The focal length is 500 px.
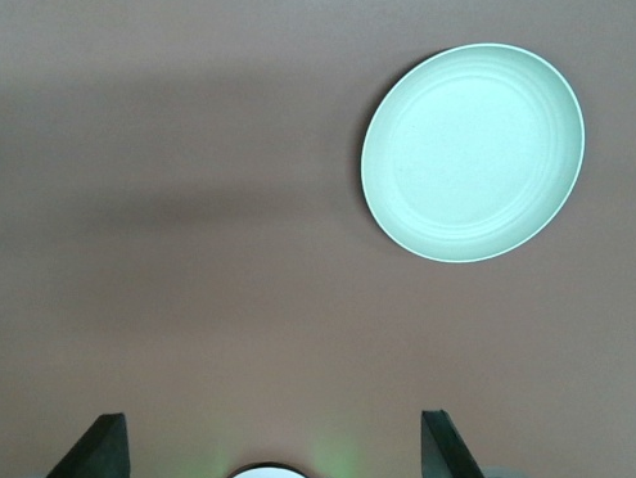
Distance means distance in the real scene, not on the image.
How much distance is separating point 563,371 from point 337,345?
0.967ft

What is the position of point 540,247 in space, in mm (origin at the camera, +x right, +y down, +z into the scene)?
(252, 9, 567)

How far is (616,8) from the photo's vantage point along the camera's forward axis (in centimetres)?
46.9

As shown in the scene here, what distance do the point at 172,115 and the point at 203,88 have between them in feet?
0.138

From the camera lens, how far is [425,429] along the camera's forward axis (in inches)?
5.57

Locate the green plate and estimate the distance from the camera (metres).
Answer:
[473, 153], 0.515 metres

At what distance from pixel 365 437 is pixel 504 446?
194 mm

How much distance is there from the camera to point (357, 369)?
2.052ft

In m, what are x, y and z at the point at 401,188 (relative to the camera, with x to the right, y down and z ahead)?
(0.087, -0.053, 0.524)

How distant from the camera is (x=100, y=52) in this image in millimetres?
469

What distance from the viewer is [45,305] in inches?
22.67

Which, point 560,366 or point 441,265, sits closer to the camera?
point 441,265

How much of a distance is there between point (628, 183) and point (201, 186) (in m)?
0.460

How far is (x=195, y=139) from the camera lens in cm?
50.5

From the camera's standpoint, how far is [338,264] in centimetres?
56.7

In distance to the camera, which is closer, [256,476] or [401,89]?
[401,89]

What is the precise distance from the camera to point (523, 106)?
0.497 m

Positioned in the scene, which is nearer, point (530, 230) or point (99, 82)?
point (99, 82)
